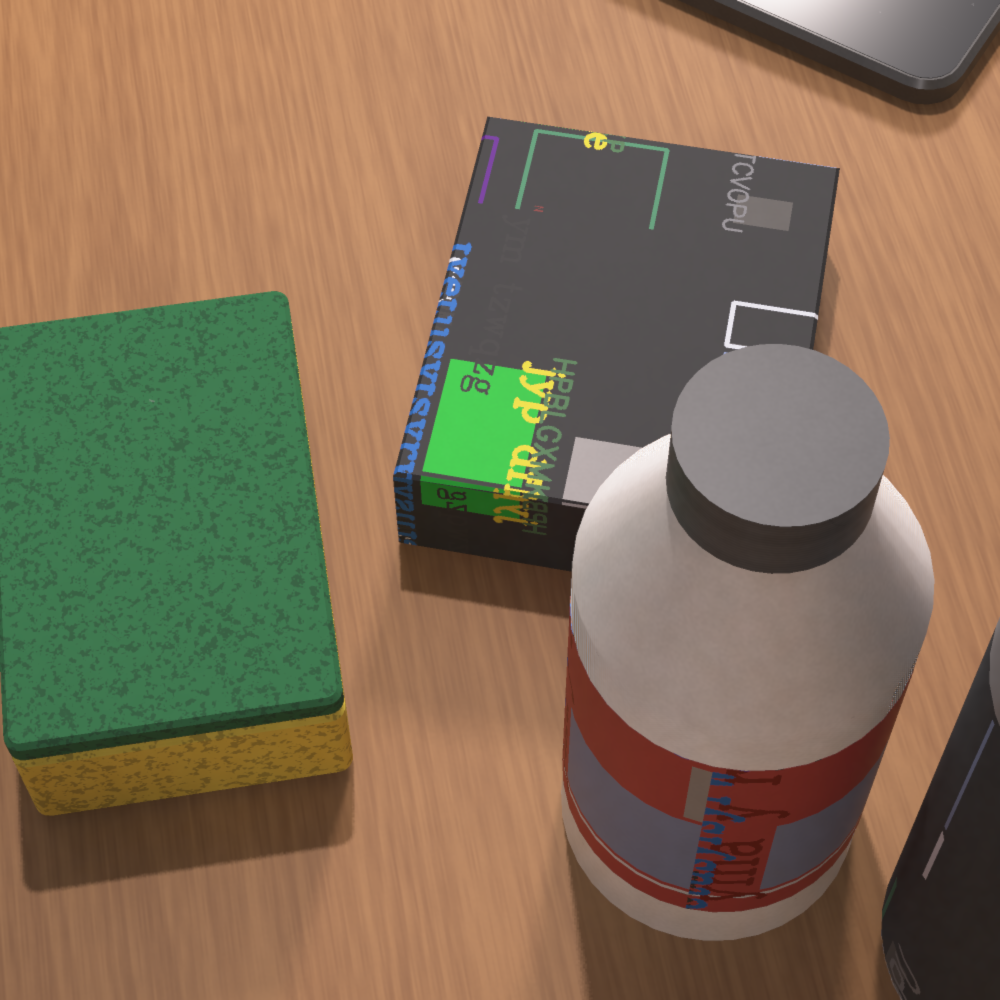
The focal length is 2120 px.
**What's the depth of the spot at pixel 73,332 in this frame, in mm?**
419mm.

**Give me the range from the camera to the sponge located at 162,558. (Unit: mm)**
Somewhere near 392mm.

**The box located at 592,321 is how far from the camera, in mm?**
About 426mm from the camera.

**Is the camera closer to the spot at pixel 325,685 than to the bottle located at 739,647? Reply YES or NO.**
NO

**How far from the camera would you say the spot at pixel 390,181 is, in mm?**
Estimated at 480mm.

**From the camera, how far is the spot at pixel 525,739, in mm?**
Its depth is about 408mm.

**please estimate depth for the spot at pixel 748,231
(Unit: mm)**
I'd estimate 438mm.

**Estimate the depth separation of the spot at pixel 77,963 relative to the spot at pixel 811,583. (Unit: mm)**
I'd say 86mm.

